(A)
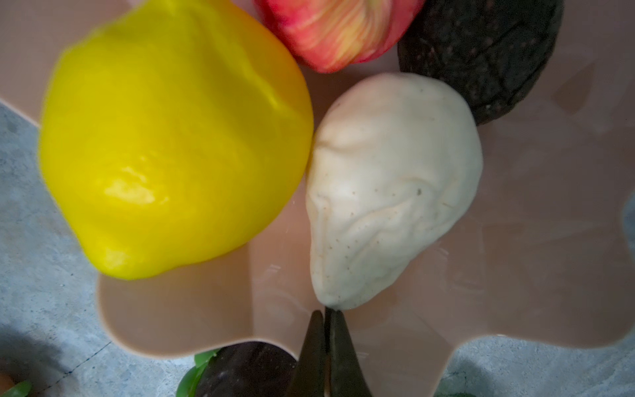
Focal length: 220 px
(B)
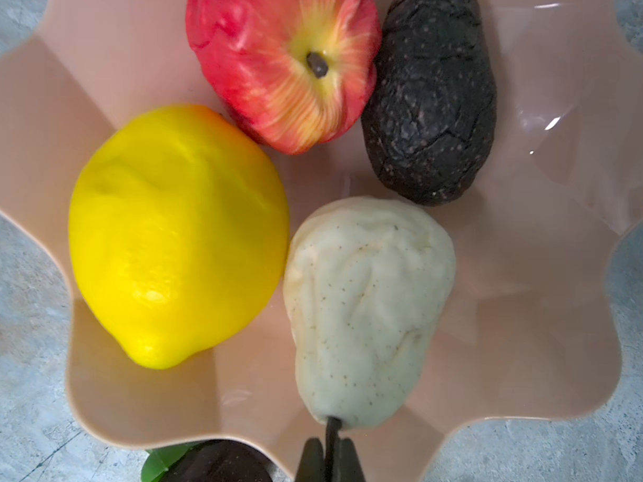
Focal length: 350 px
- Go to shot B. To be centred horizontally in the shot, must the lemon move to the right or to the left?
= right
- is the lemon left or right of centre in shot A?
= left
